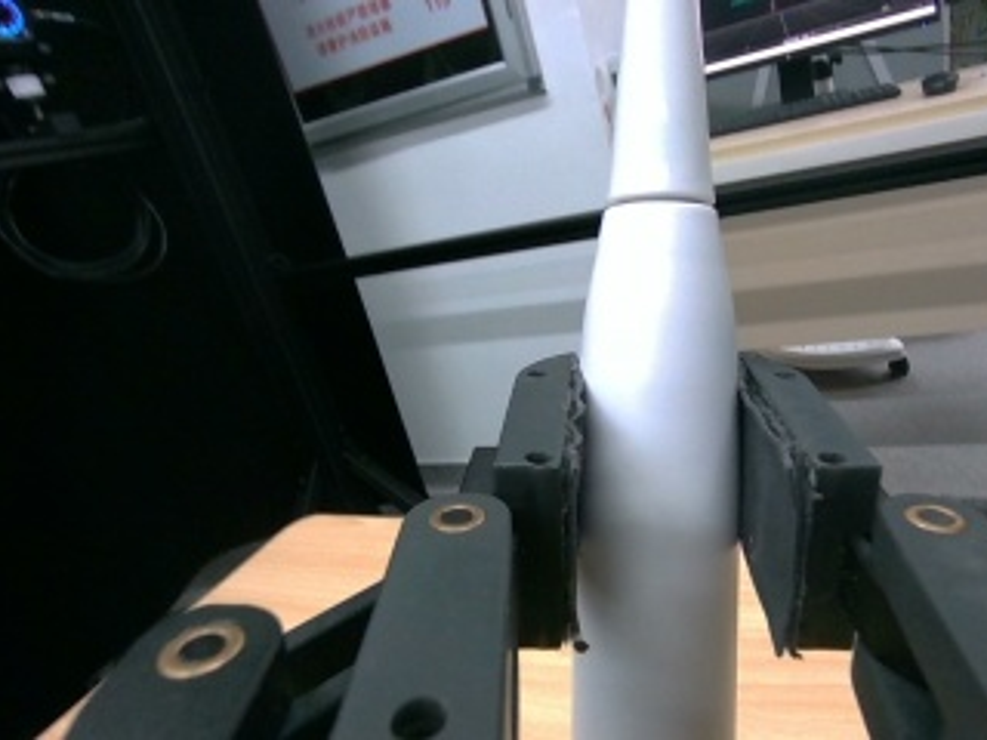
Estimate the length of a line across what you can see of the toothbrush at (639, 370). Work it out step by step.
True size ≈ 2.3 cm
Opposite edges: (581, 370), (735, 370)
Size in the image = 735 − 581 = 154 px
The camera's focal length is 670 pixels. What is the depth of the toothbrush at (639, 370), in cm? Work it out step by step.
Depth = focal length × true size / size in the image = 670 × 2.3 / 154 = 10.0 cm
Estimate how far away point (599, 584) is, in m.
0.094
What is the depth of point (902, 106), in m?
1.143
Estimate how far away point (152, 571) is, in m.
1.275
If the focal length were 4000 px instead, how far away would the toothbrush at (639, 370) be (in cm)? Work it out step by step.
Depth = focal length × true size / size in the image = 4000 × 2.3 / 154 = 59.7 cm
